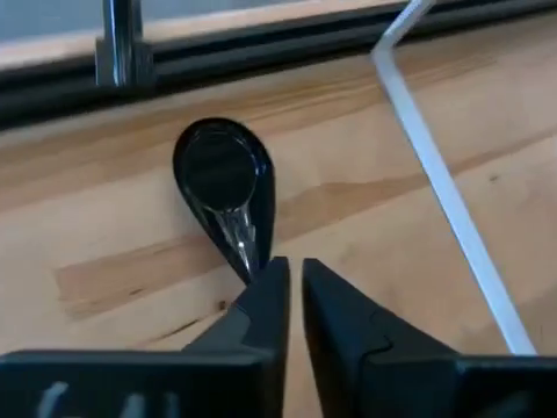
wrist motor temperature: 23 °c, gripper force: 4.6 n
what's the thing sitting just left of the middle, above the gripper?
a shiny black teardrop-shaped object

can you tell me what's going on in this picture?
a dark gripper is reaching toward a glossy black teardrop-shaped object on a light wooden surface, with a pale strip running down the right side.

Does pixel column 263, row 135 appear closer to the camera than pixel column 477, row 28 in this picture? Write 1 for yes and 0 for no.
1

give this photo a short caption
gripper over a wooden work surface

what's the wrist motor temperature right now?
23 °c

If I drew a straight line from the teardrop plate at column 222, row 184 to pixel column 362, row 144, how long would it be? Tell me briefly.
Straight line: 9.9 cm.

